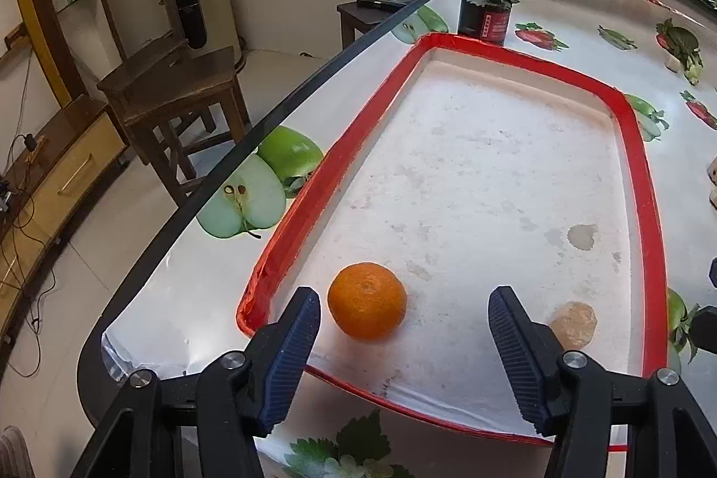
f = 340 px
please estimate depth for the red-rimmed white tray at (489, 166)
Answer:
Somewhere near 23cm.
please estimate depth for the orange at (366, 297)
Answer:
Somewhere near 14cm.
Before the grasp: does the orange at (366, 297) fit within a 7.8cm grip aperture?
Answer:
Yes
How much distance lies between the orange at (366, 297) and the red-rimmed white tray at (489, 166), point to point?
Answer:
Just about 14cm.
